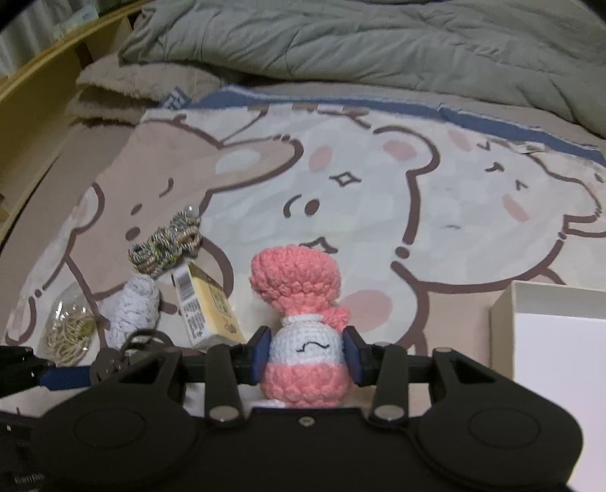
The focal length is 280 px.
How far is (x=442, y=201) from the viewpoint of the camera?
29.4 cm

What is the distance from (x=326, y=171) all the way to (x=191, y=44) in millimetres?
456

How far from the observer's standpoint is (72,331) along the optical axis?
0.226 metres

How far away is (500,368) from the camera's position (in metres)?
0.172

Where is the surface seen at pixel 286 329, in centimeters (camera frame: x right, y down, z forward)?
(-1.1, 3.1, 13.3)

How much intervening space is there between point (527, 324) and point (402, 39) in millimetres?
580

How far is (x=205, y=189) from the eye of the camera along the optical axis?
350 millimetres

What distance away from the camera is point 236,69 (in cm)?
51.5

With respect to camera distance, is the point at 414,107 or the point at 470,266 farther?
the point at 414,107

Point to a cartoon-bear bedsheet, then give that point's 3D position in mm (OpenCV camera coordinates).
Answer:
(379,212), at (75, -54, 292)

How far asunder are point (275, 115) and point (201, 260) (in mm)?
264

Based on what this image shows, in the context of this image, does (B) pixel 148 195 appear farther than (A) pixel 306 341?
Yes

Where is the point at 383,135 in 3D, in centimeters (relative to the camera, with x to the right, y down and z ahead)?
(10.5, -18.0, 35.8)

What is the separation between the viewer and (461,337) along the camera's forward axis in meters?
0.215

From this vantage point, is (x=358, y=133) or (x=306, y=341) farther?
(x=358, y=133)

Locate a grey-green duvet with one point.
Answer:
[379, 45]

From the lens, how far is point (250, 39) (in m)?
0.437

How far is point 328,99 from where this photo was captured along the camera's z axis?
1.436ft

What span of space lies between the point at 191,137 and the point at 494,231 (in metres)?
0.467
